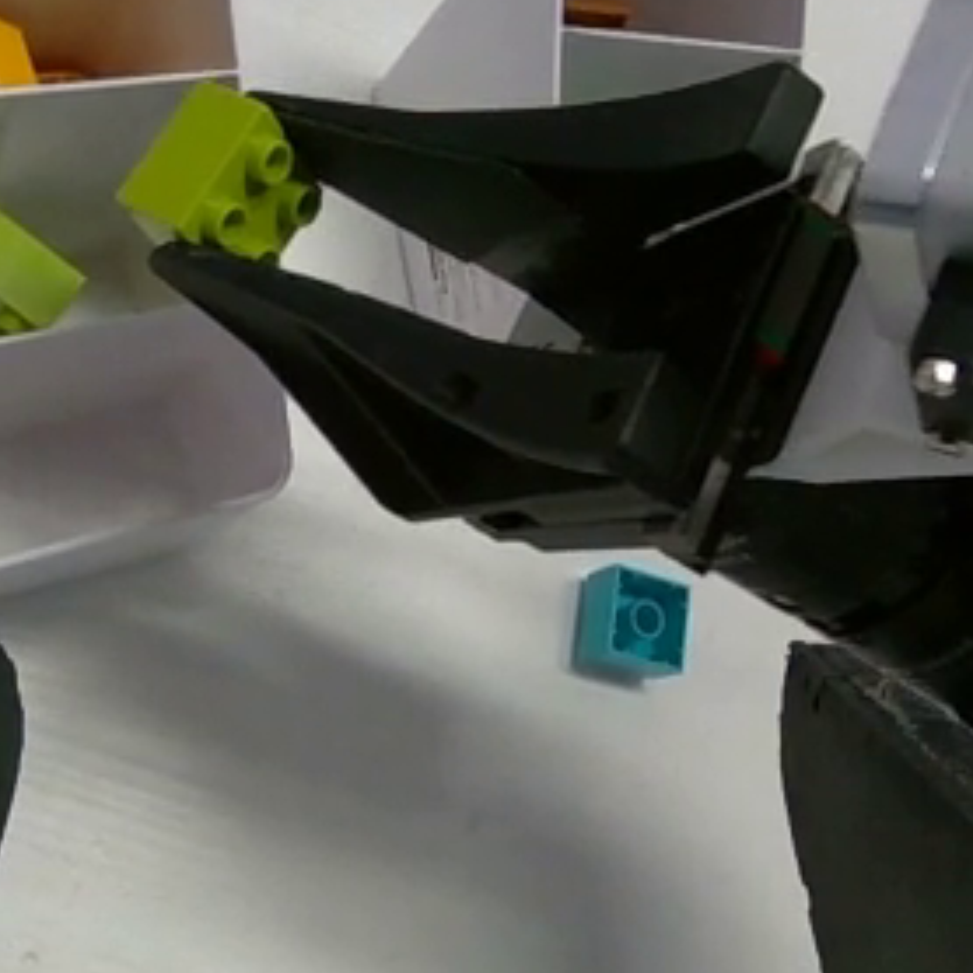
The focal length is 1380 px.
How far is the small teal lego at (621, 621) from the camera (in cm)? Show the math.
Physical span ≈ 3.9 cm
Opposite edges: (577, 617), (688, 628)
Span in the image = √((688 - 577)² + (628 - 617)²) = 112 px
Depth = focal length × physical span / span in the image = 1380 × 3.9 / 112 = 48.1 cm
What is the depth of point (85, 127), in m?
0.34
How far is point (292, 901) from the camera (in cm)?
41.3
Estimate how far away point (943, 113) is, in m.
0.18
